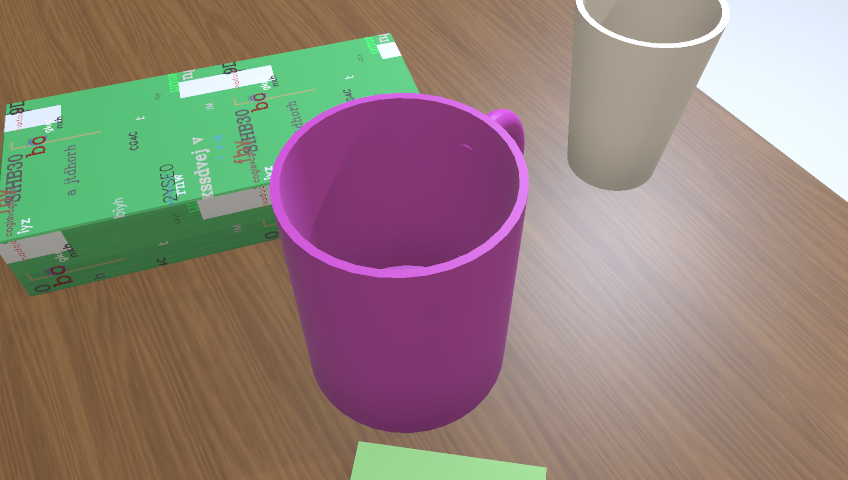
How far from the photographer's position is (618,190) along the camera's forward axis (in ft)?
1.22

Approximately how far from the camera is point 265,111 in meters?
0.35

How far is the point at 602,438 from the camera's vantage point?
28.6 centimetres

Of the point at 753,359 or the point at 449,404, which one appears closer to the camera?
the point at 449,404

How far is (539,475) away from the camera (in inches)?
10.72

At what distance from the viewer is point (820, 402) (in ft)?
0.97

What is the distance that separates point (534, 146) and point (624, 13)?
8.2cm

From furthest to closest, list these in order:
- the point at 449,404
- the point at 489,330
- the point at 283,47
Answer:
1. the point at 283,47
2. the point at 449,404
3. the point at 489,330

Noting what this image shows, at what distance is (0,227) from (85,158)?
4.8 centimetres

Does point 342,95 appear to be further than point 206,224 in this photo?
Yes

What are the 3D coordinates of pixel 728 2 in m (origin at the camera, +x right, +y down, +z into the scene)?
(0.756, -0.589, 1.811)

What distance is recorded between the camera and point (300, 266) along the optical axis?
228 millimetres

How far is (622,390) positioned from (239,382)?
0.16 meters

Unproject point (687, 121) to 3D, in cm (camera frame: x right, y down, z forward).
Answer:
(14.7, -6.6, 40.6)

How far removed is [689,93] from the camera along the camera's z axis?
12.88 inches

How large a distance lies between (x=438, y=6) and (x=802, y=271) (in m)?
0.28

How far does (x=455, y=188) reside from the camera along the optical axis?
0.29 metres
